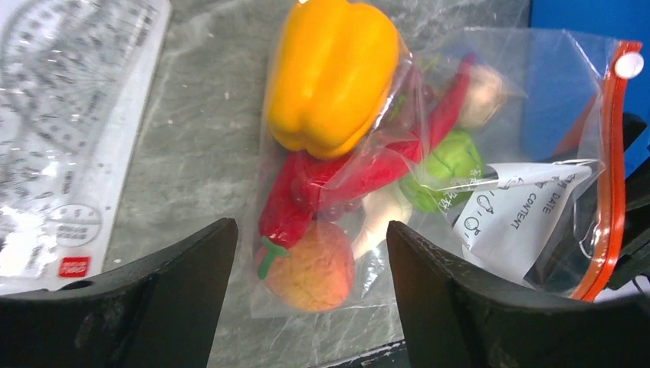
Suppose a robot labels objects in order along a horizontal pass, and the white label at pixel [504, 225] gets a later label than the yellow bell pepper at pixel [339, 44]. Did it start at the left or right? Left.
Counting pixel columns from the left edge, does the white label at pixel [504, 225] come after the middle column? Yes.
